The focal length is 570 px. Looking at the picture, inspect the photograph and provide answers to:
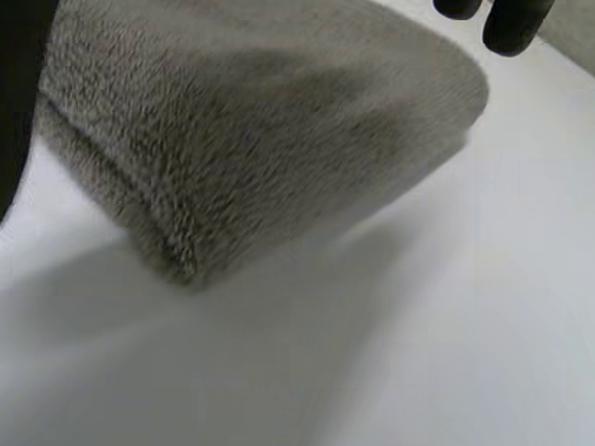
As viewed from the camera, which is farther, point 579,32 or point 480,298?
point 579,32

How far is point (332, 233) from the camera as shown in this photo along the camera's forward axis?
0.868 ft

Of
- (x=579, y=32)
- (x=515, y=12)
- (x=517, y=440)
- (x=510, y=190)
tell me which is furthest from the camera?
(x=579, y=32)

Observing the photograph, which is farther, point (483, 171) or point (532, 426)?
point (483, 171)

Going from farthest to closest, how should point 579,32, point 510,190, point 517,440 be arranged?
point 579,32 > point 510,190 > point 517,440

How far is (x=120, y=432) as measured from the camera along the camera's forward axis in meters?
0.184

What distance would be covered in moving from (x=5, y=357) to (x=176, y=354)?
0.055 m

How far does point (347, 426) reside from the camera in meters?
0.211

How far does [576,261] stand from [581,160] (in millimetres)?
125

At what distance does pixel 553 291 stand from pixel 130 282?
0.214m

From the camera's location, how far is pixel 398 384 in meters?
0.230

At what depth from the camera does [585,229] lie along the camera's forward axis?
1.150 ft

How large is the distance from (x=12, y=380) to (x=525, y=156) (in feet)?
1.092

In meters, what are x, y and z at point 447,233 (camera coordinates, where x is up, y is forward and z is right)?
(-0.005, 0.296, 0.077)

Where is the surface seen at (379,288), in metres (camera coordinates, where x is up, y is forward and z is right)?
(-0.029, 0.255, 0.036)

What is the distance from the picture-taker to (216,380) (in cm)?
20.1

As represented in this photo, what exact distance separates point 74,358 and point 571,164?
35.6cm

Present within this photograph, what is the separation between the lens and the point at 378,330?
0.241m

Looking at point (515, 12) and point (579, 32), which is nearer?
point (515, 12)

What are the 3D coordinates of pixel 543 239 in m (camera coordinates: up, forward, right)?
(-0.009, 0.326, 0.140)

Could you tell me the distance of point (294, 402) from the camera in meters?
0.208

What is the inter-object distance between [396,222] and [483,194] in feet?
0.251

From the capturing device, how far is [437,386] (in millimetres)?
237
